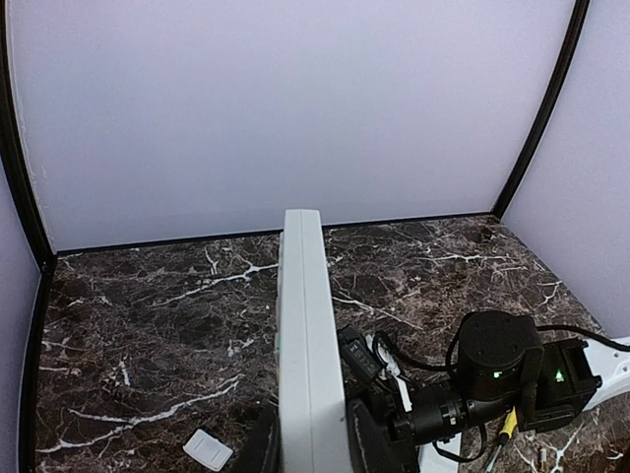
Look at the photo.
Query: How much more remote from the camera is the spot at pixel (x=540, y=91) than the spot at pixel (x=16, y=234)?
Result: 30.7 centimeters
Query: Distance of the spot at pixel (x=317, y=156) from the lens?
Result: 62.0 centimeters
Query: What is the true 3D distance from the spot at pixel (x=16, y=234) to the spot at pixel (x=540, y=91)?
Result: 123.3 centimeters
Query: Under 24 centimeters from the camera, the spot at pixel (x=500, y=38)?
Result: no
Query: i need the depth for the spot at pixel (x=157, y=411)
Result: 34.5 centimeters
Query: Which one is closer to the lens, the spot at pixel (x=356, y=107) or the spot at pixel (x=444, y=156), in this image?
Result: the spot at pixel (x=356, y=107)
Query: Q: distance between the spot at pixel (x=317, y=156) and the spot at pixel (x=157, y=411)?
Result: 49.7 centimeters
